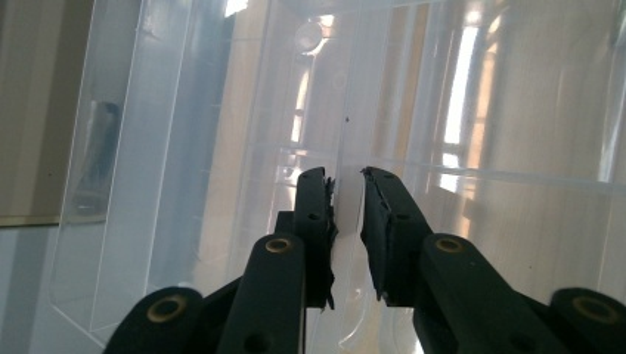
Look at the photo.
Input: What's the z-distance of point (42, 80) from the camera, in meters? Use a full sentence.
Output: The camera is separated from point (42, 80) by 0.994m.
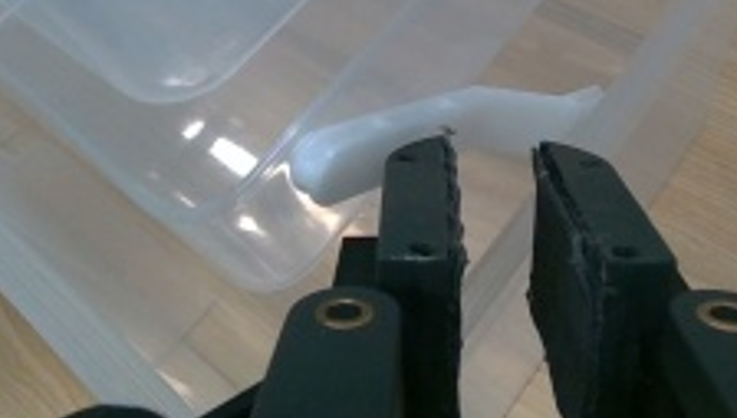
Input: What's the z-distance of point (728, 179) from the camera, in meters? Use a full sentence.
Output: The camera is separated from point (728, 179) by 0.212m.
